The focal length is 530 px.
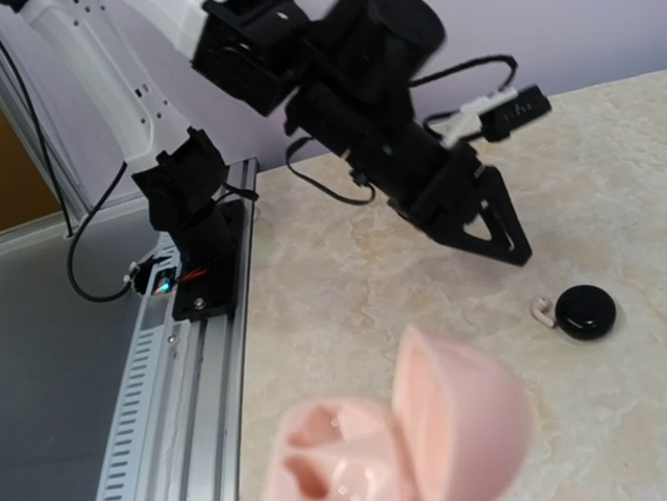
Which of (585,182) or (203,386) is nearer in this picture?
(203,386)

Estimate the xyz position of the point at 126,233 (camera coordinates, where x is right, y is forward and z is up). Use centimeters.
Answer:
(-28.4, 72.2, 2.5)

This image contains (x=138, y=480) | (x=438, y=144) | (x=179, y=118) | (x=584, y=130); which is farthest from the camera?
(x=584, y=130)

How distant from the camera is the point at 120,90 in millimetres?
465

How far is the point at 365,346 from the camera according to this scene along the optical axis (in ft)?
1.502

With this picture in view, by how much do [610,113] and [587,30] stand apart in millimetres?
153

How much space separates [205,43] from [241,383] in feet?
0.938

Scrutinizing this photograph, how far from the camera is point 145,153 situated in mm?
491

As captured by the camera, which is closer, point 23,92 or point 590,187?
point 590,187

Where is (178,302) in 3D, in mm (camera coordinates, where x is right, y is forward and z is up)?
(-160, 558, -55)

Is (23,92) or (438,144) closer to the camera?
(438,144)

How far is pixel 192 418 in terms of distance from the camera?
1.462 ft

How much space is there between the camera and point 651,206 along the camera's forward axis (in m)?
0.485

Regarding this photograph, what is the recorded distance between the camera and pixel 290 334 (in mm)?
493

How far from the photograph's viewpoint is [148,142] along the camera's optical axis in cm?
49.0

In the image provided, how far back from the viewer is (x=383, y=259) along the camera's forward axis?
0.537 meters

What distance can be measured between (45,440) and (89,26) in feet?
1.291

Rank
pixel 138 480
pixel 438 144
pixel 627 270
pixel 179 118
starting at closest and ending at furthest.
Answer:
1. pixel 438 144
2. pixel 138 480
3. pixel 627 270
4. pixel 179 118

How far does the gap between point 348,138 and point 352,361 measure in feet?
0.623

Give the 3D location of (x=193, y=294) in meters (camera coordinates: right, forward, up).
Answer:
(-0.145, 0.560, -0.047)

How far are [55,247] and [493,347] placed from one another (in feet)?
2.112

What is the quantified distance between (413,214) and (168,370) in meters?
0.290

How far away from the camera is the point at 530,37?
27.26 inches
